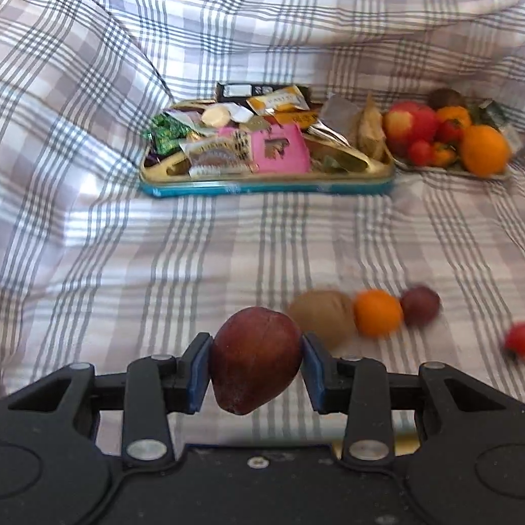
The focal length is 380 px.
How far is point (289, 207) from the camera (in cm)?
40.0
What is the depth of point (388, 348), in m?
0.291
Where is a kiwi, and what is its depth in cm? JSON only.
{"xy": [441, 98], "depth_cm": 50.6}
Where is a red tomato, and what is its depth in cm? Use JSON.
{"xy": [523, 338], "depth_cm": 26.1}
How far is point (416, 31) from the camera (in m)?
0.411
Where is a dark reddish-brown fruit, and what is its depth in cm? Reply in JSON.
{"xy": [255, 356], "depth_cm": 12.7}
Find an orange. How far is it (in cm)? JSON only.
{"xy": [379, 313], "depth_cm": 28.4}
